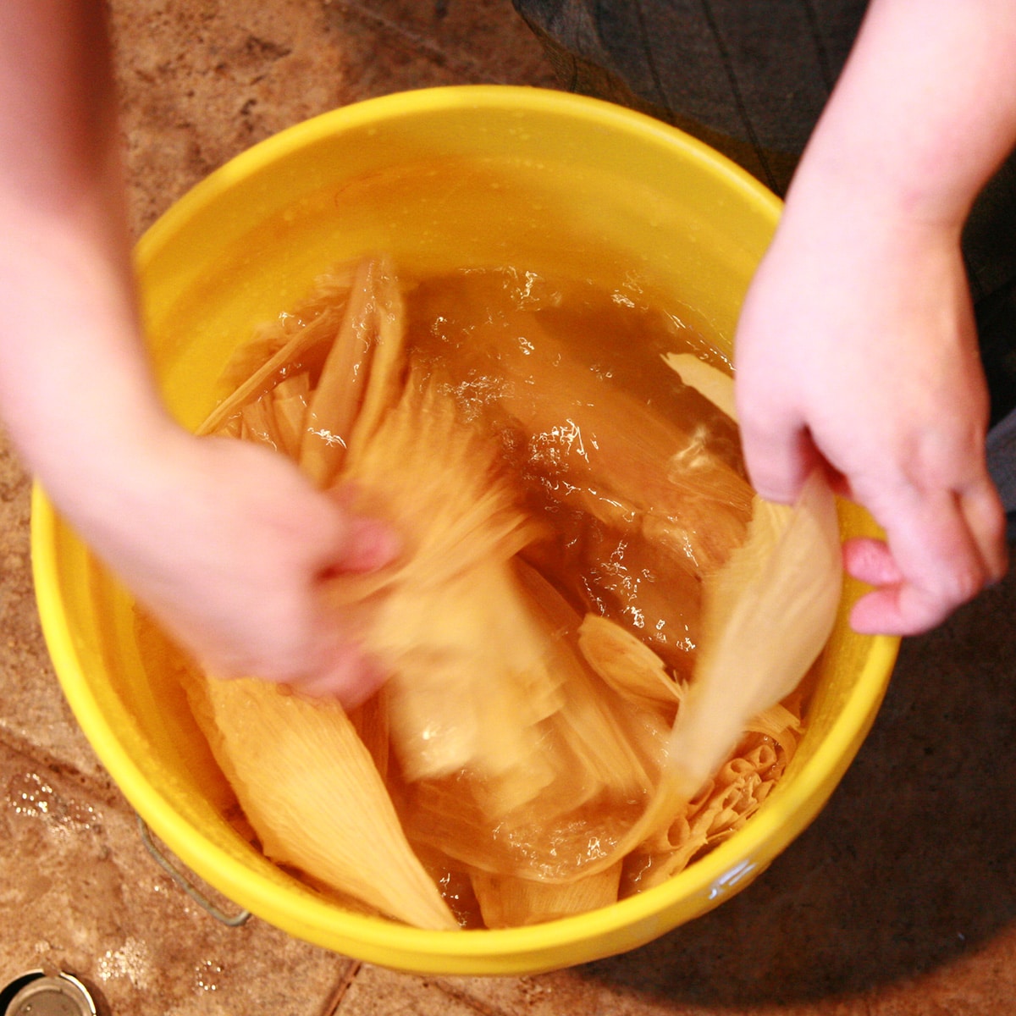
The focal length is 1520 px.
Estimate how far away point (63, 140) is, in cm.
45.7
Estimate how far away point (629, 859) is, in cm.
56.1
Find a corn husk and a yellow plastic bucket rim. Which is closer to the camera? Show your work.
Corn husk: at (317, 797), depth ≈ 53.3 cm
Yellow plastic bucket rim: at (372, 926), depth ≈ 47.0 cm
Depths: 47.0 < 53.3
Closer: yellow plastic bucket rim
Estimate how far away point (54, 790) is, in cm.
68.6
